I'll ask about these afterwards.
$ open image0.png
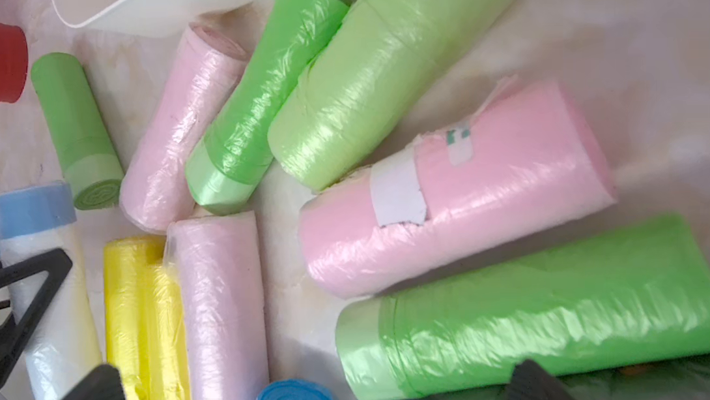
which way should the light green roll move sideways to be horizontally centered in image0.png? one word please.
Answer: right
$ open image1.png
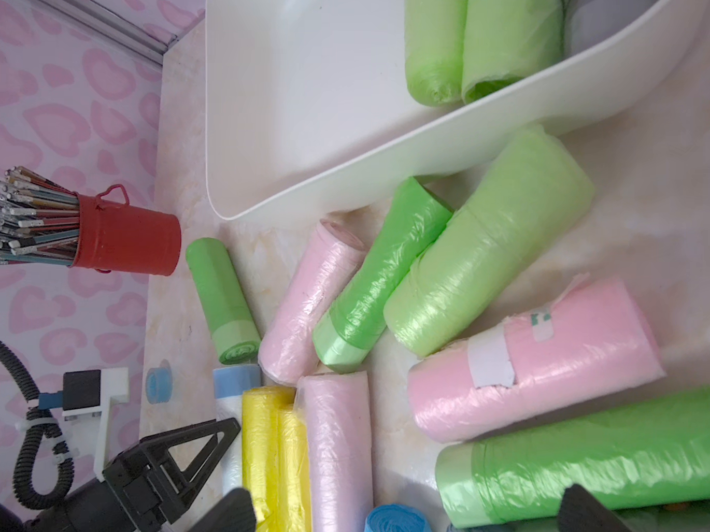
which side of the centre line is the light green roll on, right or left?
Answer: right
